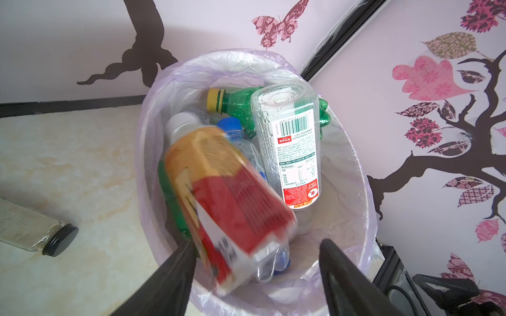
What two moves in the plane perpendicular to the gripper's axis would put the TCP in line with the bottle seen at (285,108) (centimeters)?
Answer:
Right: 3.2 cm, up: 4.3 cm.
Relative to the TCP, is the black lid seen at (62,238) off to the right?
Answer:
Nope.
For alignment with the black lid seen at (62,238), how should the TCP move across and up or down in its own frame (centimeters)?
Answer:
Left: 28.5 cm, down: 13.7 cm.
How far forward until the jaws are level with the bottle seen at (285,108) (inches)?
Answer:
About 4.9 in.
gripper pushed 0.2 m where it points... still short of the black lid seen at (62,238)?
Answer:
Nope.
